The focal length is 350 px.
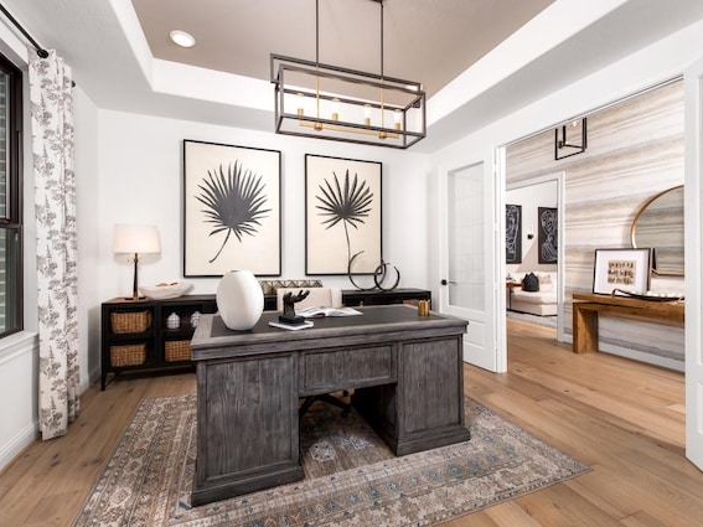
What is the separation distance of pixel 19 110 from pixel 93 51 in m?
0.63

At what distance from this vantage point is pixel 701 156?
1933 millimetres

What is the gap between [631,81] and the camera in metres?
2.43

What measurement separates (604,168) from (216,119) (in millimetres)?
4524

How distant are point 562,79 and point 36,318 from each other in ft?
13.7

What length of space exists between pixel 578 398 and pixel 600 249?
224 cm

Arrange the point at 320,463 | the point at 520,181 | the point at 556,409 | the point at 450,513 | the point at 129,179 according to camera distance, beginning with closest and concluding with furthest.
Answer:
1. the point at 450,513
2. the point at 320,463
3. the point at 556,409
4. the point at 129,179
5. the point at 520,181

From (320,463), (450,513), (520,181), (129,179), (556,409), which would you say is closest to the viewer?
(450,513)

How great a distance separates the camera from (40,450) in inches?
80.6

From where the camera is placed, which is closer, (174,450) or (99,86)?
(174,450)

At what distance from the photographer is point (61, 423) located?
7.25 feet

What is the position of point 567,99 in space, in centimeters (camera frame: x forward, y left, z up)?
(289, -175, 133)

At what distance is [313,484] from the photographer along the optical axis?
1.76 m

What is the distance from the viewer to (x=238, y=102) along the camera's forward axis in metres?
3.28

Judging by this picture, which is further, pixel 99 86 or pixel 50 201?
pixel 99 86

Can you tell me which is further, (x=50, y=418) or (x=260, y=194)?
(x=260, y=194)

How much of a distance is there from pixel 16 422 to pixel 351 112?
3827 millimetres

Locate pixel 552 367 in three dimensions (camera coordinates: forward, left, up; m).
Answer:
(3.72, -2.10, -1.09)

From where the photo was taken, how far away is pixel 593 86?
269 centimetres

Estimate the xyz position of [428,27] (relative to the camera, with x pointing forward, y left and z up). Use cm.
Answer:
(265, -58, 177)

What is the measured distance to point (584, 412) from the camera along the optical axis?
2652 millimetres

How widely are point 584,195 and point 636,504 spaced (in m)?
3.85

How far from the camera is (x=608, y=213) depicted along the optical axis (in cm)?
429
